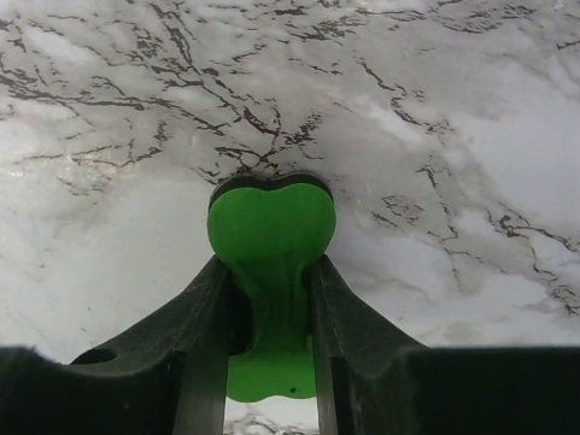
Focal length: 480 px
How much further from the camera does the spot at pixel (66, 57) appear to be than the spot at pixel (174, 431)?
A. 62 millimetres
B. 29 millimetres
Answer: A.
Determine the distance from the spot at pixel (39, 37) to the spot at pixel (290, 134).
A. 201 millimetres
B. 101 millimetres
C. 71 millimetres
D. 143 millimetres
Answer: C.
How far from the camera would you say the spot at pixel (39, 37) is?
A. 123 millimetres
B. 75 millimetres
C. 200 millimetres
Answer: A.
